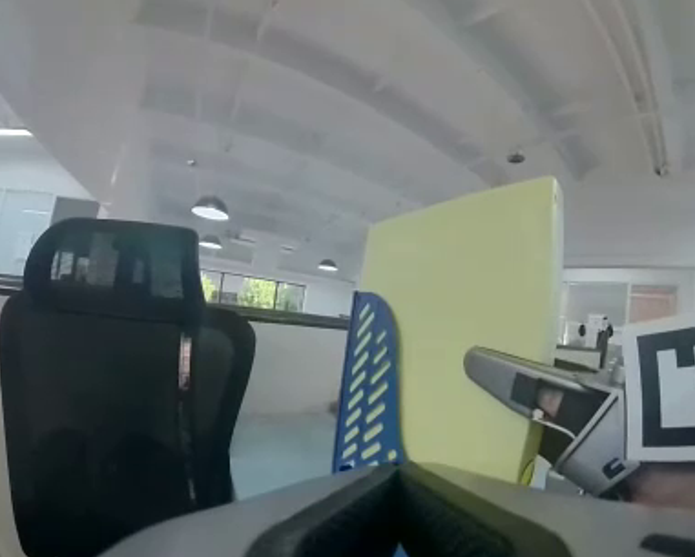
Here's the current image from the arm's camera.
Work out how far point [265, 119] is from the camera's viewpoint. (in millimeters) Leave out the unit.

3706

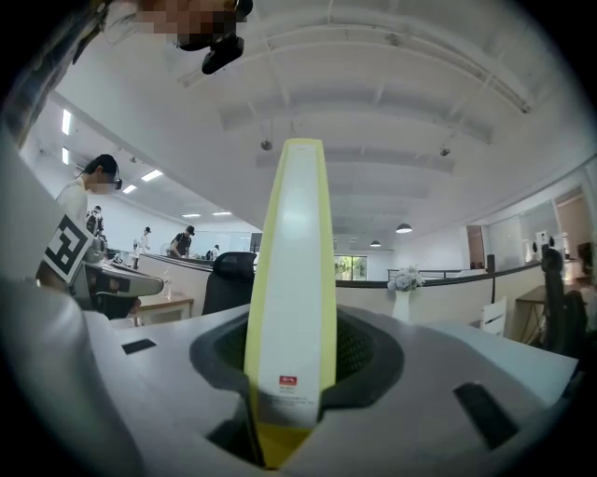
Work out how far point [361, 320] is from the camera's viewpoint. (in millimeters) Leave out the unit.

69

